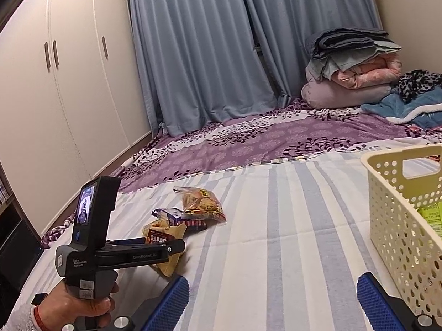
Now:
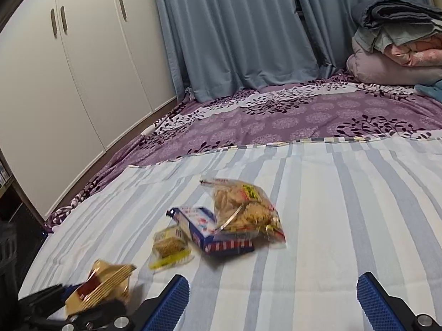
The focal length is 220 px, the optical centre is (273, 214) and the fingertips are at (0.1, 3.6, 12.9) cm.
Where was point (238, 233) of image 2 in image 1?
[195, 215]
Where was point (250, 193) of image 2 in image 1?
[203, 193]
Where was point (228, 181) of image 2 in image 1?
[191, 188]
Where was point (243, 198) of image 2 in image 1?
[199, 196]
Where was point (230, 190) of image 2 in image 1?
[192, 192]
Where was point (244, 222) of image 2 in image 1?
[199, 208]
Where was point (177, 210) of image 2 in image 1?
[160, 210]
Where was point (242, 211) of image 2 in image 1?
[198, 203]
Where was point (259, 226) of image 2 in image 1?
[208, 211]
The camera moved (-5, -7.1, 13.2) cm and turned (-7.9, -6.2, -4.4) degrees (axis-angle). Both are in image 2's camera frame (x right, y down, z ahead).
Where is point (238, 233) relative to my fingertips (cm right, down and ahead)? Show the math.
Match in image 1: (195, 215)
Lens distortion: small
With the camera's turn undone = (195, 215) rotated by (7.9, 6.2, 4.4) degrees = (222, 180)
Shift in y = 180 - 233 = -53 px
Pixels from centre = 180 - 214 = -34 px
Depth = (focal length · move down - pixels from centre · move ahead) / shift = (220 · (-7.1) - (-34) · 13.2) / (-53) = (-1562 - (-448.8)) / (-53) = -1113.2 / (-53) = 21.0 cm
Right of the camera = (x - centre x) · depth / focal length = (238 - 273) · 21.0 / 220 = -3.3 cm
Down from the camera = (y - centre y) · depth / focal length = (233 - 214) · 21.0 / 220 = 1.8 cm
Offset = (right, down, depth) - fingertips = (-3.3, 1.8, 21.0) - (0.1, 3.6, 12.9) = (-3.4, -1.8, 8.1) cm
If I closed now, would that point be between the fingertips? no
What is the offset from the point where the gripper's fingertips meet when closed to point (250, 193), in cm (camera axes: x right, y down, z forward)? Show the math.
Match in image 1: (203, 193)
Lens distortion: small
With the camera's turn undone = (203, 193) rotated by (7.9, 6.2, 4.4) degrees = (230, 158)
Shift in y = 158 - 193 = -35 px
Pixels from centre = 158 - 214 = -56 px
Depth = (focal length · move down - pixels from centre · move ahead) / shift = (220 · (-7.1) - (-56) · 13.2) / (-35) = (-1562 - (-739.2)) / (-35) = -822.8 / (-35) = 23.5 cm
Right of the camera = (x - centre x) · depth / focal length = (250 - 273) · 23.5 / 220 = -2.5 cm
Down from the camera = (y - centre y) · depth / focal length = (193 - 214) · 23.5 / 220 = -2.2 cm
Offset = (right, down, depth) - fingertips = (-2.5, -2.2, 23.5) - (0.1, 3.6, 12.9) = (-2.6, -5.8, 10.6) cm
If I closed now, would that point be between the fingertips? no
